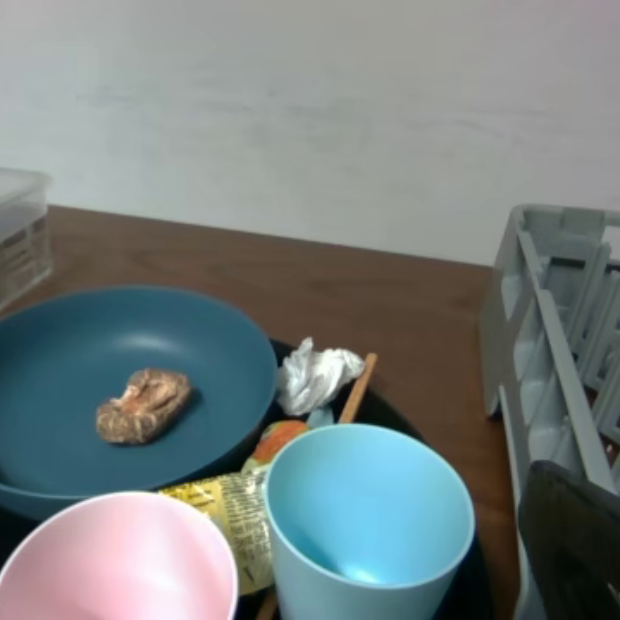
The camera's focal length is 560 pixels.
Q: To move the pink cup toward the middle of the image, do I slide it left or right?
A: Right.
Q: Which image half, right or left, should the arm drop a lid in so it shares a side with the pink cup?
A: Left.
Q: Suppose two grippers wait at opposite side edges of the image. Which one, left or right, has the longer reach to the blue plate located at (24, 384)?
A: Right.
